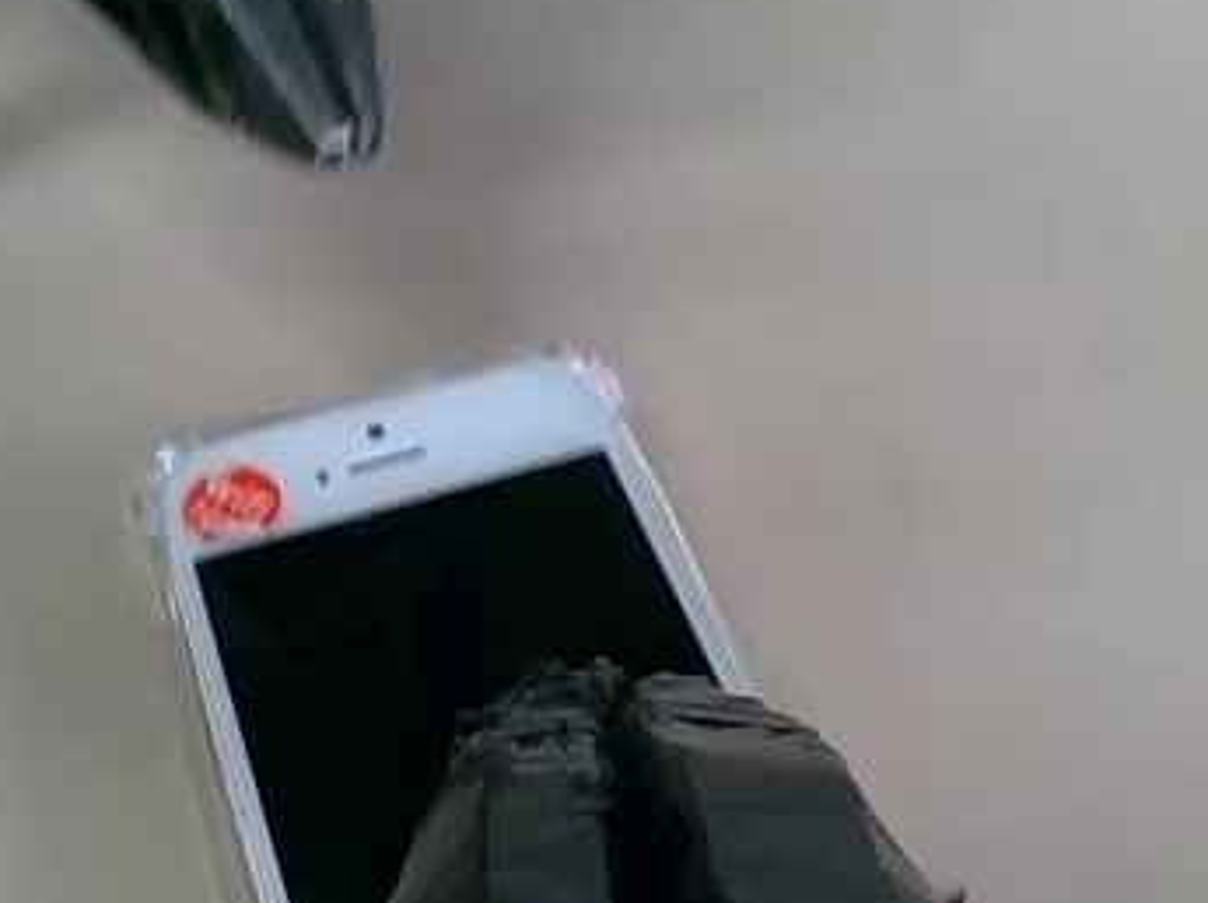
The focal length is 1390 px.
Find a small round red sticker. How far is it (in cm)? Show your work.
Position in the image: (239, 498)
Edge pixels: (183, 509), (283, 492)
Span in pixels = √((283 − 183)² + (509 − 492)²) = 101 px
Actual span ≈ 1.2 cm
Distance = focal length × actual span ÷ span in pixels = 1390 × 1.2 ÷ 101 = 16.5 cm
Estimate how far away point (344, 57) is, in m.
0.144
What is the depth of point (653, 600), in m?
0.164
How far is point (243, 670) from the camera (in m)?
0.158
